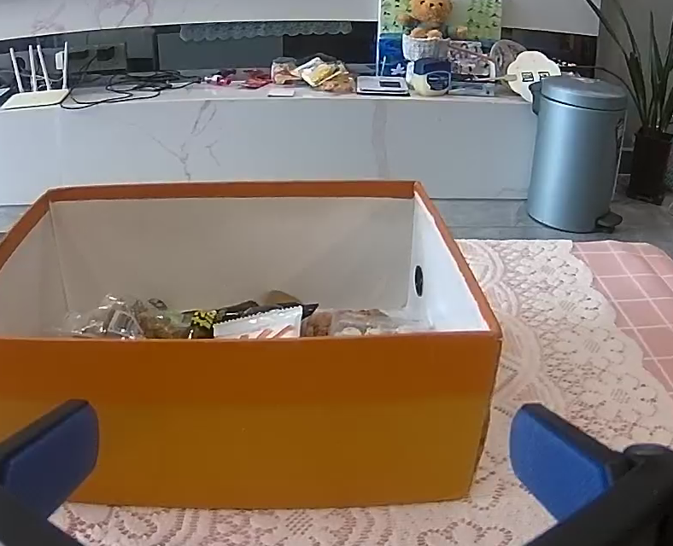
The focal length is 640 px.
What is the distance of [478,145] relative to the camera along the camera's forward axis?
1.754 meters

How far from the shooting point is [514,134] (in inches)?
68.45

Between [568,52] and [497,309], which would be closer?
[497,309]

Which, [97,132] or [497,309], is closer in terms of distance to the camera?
[497,309]

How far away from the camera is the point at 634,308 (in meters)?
0.537

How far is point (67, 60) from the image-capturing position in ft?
5.866

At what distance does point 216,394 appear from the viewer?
0.293 metres

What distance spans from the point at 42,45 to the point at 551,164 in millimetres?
1549

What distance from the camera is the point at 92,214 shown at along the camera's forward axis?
0.463 metres

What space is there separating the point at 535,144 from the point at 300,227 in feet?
4.739

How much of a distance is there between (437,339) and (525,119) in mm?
1578

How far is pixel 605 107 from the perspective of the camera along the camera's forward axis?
4.936ft

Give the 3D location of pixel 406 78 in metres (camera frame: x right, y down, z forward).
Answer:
(0.205, -0.557, 1.781)

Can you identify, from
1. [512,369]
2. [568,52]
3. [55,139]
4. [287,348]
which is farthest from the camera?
[568,52]

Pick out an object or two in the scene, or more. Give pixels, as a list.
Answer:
- snack packets (237, 327)

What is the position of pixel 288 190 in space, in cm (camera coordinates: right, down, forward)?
(-3.5, -6.1, 47.0)

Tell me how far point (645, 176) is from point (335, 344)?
1.895 m

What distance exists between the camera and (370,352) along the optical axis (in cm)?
28.8
